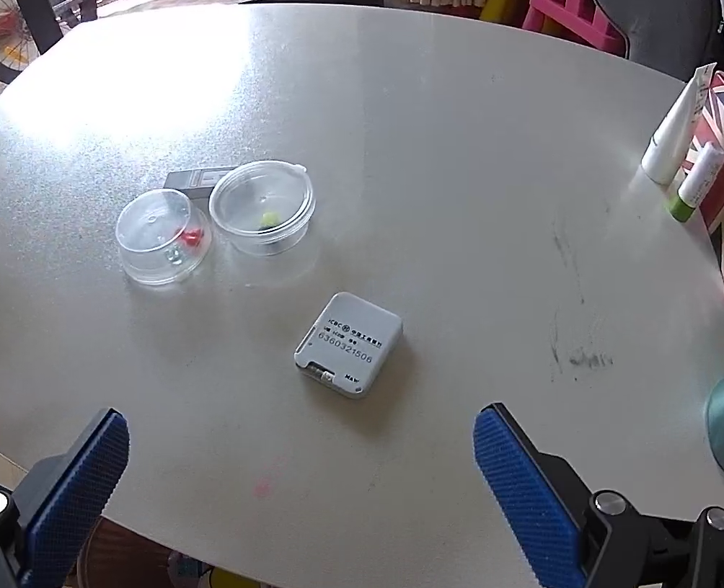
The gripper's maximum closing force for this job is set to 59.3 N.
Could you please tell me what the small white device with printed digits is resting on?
The pale tabletop
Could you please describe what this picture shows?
A gripper with two blue-padded fingers is held over a pale tabletop with a small white device, two clear plastic tubs, a grey box and some white tubes on it.
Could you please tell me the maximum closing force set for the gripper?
The maximum closing force is set to 59.3 N.
So how far away from us is the table located at (443, 127) in this picture? Tell me briefly.
Depth: 31.2 cm.
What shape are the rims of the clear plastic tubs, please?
The rims of the clear plastic tubs are round.
Using depth, how far is the table located at (443, 127) from the spot at pixel (410, 156)? Tell me briefly.
Roughly 4.5 cm.
